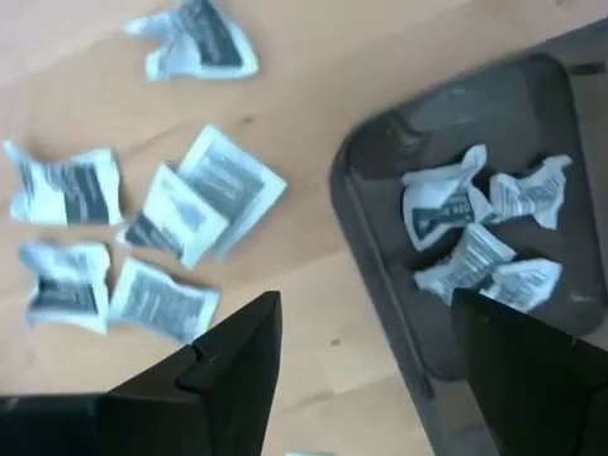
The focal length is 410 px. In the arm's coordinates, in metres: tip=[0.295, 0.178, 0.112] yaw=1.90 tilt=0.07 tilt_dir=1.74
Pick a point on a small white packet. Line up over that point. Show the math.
Small white packet: pixel (166, 305)
Spot straight below the gripper: (332, 193)
Offset right in the image ≈ -0.094 m
Offset up in the image ≈ -0.063 m
Image right, in the arm's axes = (cos(yaw), sin(yaw)) = (cos(1.90), sin(1.90)) = (-0.323, 0.946)
Image up, in the arm's axes = (-sin(yaw), cos(yaw)) = (-0.946, -0.323)
Move = offset right · image right + offset up · image up = -0.094 · (-0.323, 0.946) + (-0.063) · (-0.946, -0.323) = (0.090, -0.069) m
Target = tip + move = (0.295, 0.178) + (0.090, -0.069) = (0.385, 0.109) m
Length of the move = √(0.090² + (-0.069)²) = 0.113 m
Lined up before the move (within 0.02 m)? 0.113 ≥ 0.02, so no
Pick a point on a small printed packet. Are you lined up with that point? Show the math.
Small printed packet: pixel (67, 267)
Spot straight below the gripper: (332, 193)
Offset right in the image ≈ -0.144 m
Offset up in the image ≈ -0.038 m
Image right, in the arm's axes = (cos(yaw), sin(yaw)) = (cos(1.90), sin(1.90)) = (-0.323, 0.946)
Image up, in the arm's axes = (-sin(yaw), cos(yaw)) = (-0.946, -0.323)
Move = offset right · image right + offset up · image up = -0.144 · (-0.323, 0.946) + (-0.038) · (-0.946, -0.323) = (0.082, -0.124) m
Target = tip + move = (0.295, 0.178) + (0.082, -0.124) = (0.377, 0.054) m
Length of the move = √(0.082² + (-0.124)²) = 0.149 m
Lined up (within 0.02 m)? 0.149 ≥ 0.02, so no
